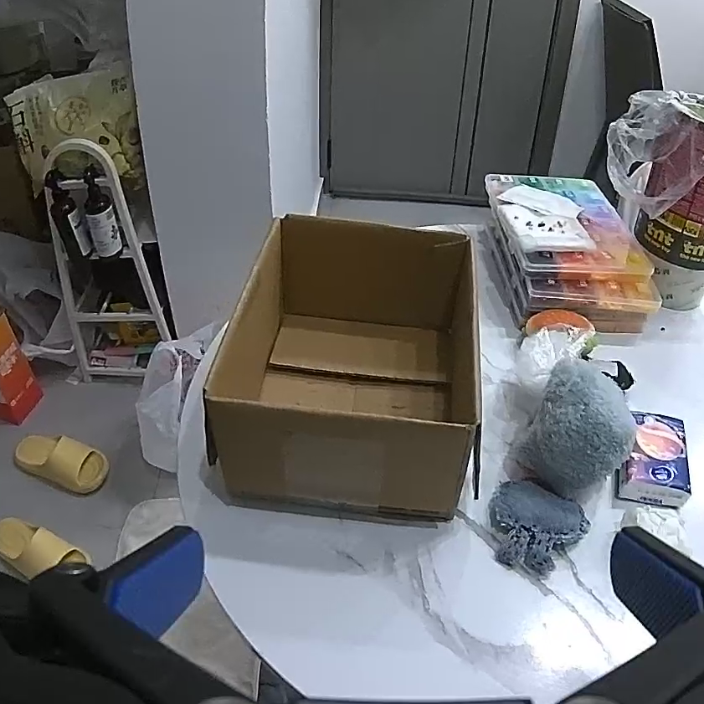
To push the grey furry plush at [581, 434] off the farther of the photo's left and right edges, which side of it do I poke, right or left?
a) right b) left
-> a) right
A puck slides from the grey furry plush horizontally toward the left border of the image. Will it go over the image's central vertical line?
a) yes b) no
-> a) yes
